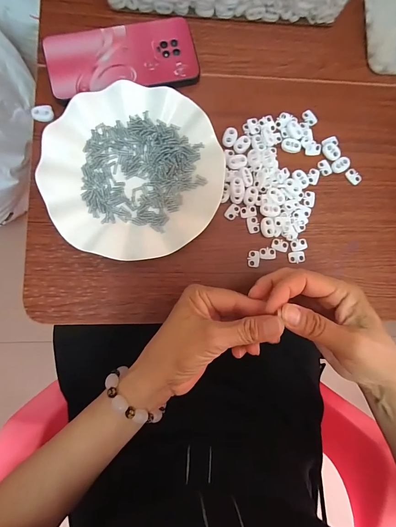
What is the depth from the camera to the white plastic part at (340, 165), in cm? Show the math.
Edges: (331, 165), (350, 165)
Real span across the line of sight: about 2.2 cm
Span in pixels = 350 - 331 = 19 px
Focal length: about 280 px
Distance = focal length * real span / span in pixels = 280 * 2.2 / 19 = 32.4 cm
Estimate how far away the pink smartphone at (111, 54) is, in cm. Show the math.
Edges: (47, 70), (194, 48)
Real span across the line of sight: about 16.7 cm
Span in pixels = sqrt((194 - 47)^2 + (70 - 48)^2) = 149 px
Distance = focal length * real span / span in pixels = 280 * 16.7 / 149 = 31.4 cm
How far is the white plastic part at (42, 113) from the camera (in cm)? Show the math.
Edges: (31, 114), (54, 114)
Real span across the line of sight: about 2.5 cm
Span in pixels = 54 - 31 = 23 px
Distance = focal length * real span / span in pixels = 280 * 2.5 / 23 = 30.4 cm
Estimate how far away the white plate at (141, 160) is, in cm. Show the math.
Edges: (36, 169), (226, 169)
Real span across the line of sight: about 20.3 cm
Span in pixels = 226 - 36 = 190 px
Distance = focal length * real span / span in pixels = 280 * 20.3 / 190 = 29.9 cm
